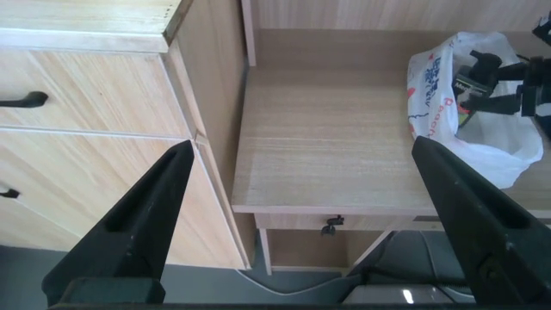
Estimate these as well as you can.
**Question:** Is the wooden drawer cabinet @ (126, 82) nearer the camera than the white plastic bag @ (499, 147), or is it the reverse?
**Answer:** wooden drawer cabinet

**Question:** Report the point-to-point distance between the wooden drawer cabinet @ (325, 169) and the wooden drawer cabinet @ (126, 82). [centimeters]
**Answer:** 31.5

